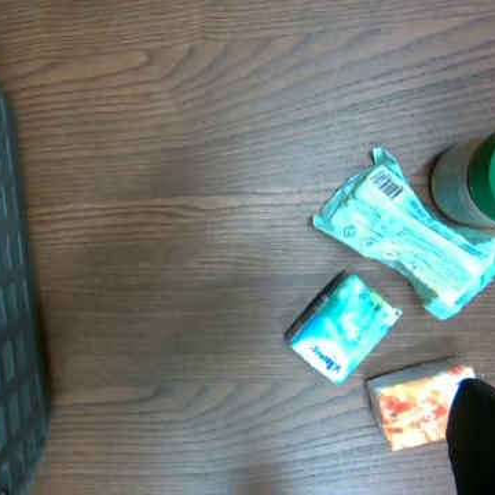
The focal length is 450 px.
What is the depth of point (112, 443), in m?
0.399
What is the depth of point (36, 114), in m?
0.384
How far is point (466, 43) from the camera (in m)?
0.341
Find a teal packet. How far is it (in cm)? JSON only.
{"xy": [450, 259], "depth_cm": 31.9}
